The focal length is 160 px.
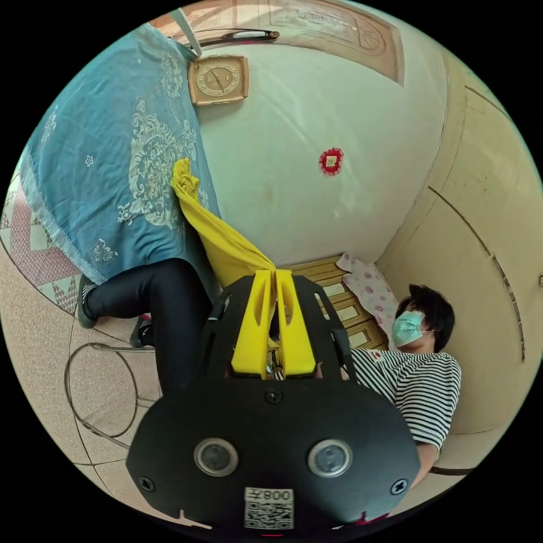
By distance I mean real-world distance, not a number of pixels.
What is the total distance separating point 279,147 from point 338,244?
244.0 centimetres

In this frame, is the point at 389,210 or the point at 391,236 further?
the point at 391,236

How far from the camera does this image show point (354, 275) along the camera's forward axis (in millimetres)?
3315

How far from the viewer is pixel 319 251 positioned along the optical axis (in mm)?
3437

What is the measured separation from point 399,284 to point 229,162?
15.223 ft

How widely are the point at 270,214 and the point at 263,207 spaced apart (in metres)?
0.176

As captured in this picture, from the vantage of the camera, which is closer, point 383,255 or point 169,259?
point 169,259

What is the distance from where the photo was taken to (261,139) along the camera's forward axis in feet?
4.700

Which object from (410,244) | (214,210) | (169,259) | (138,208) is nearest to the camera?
(138,208)

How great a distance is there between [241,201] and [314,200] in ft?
3.751

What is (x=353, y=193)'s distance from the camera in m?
2.307

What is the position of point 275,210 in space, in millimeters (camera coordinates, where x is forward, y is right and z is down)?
(2321, 47, -1015)

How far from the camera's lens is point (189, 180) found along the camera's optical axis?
0.844 m

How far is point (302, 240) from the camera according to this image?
3016 millimetres

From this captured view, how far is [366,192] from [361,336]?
2.703 meters

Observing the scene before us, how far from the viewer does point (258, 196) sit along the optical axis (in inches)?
81.11

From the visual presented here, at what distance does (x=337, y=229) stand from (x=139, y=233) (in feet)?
10.495

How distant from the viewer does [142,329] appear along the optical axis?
1.153 metres

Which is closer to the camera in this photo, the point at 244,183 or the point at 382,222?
the point at 244,183

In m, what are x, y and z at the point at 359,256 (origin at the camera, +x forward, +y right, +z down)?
(4.017, 2.420, -0.544)

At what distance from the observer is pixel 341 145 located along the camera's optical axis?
1603 millimetres

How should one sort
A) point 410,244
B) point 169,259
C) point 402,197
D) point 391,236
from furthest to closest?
point 391,236 > point 410,244 > point 402,197 > point 169,259

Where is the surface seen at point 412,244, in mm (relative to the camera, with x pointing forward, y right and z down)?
(3019, 3510, -789)
